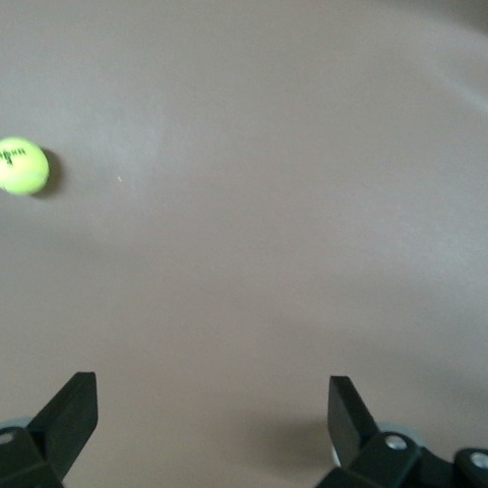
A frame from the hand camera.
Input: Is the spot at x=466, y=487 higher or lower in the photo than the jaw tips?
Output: Lower.
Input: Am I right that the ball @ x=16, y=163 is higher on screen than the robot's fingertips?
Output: Yes.
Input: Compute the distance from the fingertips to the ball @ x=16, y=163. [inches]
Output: 17.2 in.
